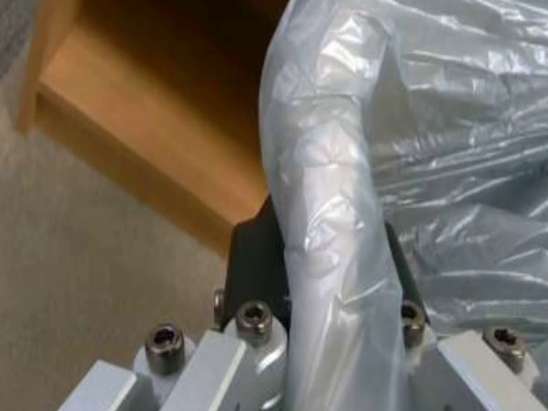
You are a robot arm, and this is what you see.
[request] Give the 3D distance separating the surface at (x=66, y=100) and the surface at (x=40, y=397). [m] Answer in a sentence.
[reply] The distance of the surface at (x=66, y=100) from the surface at (x=40, y=397) is about 0.200 m.
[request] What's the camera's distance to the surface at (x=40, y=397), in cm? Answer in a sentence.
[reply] The estimated depth of the surface at (x=40, y=397) from the camera is 36.9 cm.
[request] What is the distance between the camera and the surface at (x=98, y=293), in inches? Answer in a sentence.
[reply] Relative to the camera, the surface at (x=98, y=293) sits at a depth of 17.0 in.
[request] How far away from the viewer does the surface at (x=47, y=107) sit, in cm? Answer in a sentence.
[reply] The surface at (x=47, y=107) is at a depth of 43.1 cm.
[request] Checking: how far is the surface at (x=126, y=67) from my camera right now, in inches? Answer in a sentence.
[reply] The depth of the surface at (x=126, y=67) is 18.4 in.
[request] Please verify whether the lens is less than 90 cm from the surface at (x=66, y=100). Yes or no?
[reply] yes
